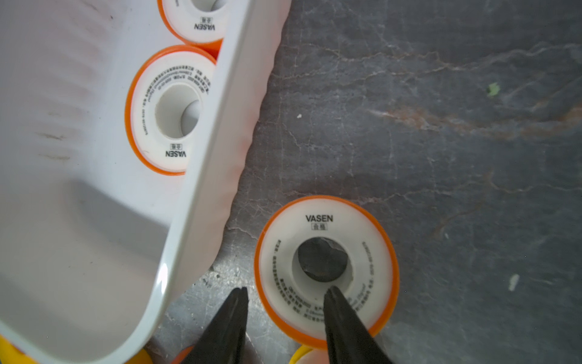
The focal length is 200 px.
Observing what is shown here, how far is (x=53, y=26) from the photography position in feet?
0.446

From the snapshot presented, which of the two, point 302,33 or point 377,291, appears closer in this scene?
point 377,291

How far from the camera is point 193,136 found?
118mm

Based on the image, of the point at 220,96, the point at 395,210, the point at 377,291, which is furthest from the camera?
the point at 395,210

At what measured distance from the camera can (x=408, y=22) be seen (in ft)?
0.396

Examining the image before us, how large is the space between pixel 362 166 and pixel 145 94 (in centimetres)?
14.0

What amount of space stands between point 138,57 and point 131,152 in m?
0.068

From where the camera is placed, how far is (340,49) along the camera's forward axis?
129mm

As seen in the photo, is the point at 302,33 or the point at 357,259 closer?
the point at 357,259

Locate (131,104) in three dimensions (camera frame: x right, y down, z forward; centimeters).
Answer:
(-9.6, -4.5, 12.8)

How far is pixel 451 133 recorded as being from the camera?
11.4 centimetres

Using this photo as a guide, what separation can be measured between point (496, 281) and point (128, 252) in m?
0.231

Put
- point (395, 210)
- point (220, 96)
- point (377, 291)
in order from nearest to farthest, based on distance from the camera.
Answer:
point (220, 96) < point (377, 291) < point (395, 210)

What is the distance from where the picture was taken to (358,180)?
0.408 ft

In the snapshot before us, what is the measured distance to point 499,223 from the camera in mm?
108

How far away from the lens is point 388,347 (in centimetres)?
11.8

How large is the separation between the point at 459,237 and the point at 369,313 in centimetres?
6.4

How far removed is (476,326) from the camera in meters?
0.109

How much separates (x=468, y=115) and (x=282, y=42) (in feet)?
0.388

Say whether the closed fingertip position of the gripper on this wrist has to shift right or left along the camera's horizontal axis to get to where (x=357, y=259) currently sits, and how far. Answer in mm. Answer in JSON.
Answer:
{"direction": "right", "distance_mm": 36}

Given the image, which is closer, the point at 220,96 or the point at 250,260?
the point at 220,96

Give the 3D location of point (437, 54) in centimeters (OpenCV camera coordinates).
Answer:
(8.8, -6.8, 11.7)

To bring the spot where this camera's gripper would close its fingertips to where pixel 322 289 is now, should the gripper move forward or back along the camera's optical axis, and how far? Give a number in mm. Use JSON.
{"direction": "forward", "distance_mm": 22}

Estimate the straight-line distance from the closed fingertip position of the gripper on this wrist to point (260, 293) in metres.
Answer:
0.021

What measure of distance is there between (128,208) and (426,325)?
0.210m

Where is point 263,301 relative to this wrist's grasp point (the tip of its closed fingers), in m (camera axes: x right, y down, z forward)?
(-0.012, 0.010, 0.014)

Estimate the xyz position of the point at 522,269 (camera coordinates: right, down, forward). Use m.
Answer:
(0.124, 0.043, 0.106)
